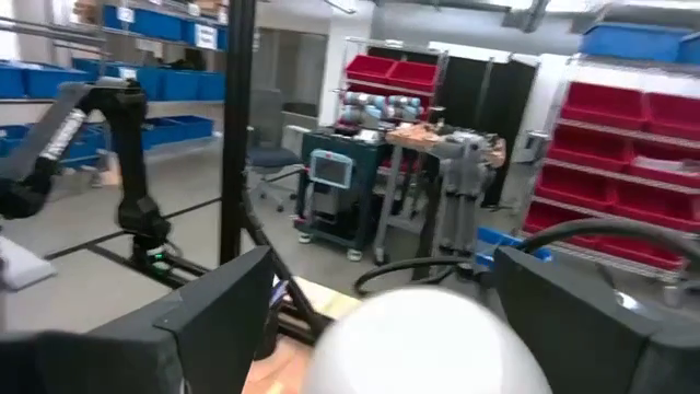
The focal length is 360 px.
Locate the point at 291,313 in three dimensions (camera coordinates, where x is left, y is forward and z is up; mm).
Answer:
(117, 684, -223)

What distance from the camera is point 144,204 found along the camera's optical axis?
0.735 meters

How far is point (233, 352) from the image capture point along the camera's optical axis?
0.078 meters

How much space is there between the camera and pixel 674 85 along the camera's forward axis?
2686 millimetres

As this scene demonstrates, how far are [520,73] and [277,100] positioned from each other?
241.0cm

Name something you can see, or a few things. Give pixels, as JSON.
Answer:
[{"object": "globe", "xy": [421, 340]}]

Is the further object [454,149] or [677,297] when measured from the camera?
[677,297]

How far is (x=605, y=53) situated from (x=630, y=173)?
3.087ft

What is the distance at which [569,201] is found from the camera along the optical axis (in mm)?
2887

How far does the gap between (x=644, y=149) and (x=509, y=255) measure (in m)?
3.433

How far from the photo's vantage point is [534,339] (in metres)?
0.087

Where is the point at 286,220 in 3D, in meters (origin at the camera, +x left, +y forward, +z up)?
(0.595, 3.193, -0.199)

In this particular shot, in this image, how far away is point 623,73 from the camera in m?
2.796

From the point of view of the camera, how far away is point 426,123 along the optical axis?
318.5 cm

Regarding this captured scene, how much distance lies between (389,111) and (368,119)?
0.329 m

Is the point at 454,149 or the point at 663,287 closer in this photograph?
the point at 454,149

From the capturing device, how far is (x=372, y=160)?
245.6 cm

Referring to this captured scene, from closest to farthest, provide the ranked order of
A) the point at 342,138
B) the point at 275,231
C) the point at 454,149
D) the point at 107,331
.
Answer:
1. the point at 107,331
2. the point at 454,149
3. the point at 342,138
4. the point at 275,231
